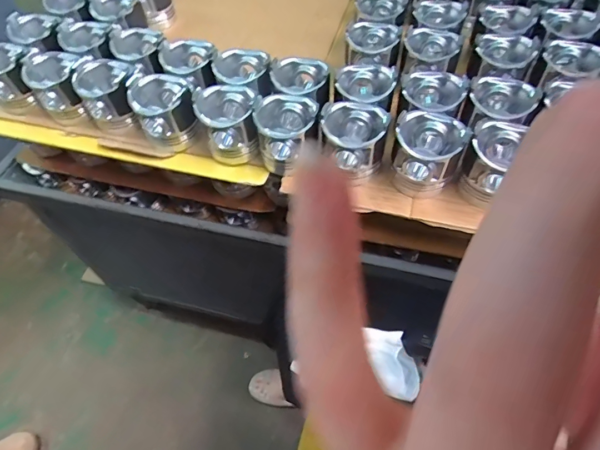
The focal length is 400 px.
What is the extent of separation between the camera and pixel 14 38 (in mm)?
645

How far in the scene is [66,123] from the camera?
623mm

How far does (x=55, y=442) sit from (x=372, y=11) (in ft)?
4.120

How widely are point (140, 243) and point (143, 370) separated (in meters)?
0.613

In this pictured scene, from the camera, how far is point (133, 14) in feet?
2.185

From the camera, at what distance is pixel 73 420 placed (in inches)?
44.97

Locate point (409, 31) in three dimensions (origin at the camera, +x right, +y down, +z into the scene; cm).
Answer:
(15.9, -28.1, 57.9)

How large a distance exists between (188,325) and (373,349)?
0.852 m

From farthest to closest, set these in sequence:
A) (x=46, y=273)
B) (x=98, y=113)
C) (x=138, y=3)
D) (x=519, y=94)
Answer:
(x=46, y=273)
(x=138, y=3)
(x=98, y=113)
(x=519, y=94)

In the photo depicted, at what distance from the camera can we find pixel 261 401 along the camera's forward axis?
1.075 metres

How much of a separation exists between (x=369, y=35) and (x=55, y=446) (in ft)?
3.983

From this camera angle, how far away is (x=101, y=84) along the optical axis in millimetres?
594

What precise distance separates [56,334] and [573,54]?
4.823 ft

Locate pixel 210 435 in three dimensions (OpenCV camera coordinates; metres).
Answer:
(-0.230, 0.541, 1.018)

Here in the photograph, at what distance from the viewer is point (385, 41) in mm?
615

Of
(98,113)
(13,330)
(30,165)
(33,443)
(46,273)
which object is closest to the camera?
(98,113)

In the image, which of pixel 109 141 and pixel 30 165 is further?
pixel 30 165

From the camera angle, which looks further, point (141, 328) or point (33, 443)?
point (141, 328)

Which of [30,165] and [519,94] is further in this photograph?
[30,165]

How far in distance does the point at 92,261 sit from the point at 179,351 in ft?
1.421

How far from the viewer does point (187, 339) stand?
1.252m

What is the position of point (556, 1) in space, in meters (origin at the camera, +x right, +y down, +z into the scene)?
(0.391, -0.341, 0.606)

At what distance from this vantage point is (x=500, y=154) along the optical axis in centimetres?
50.1
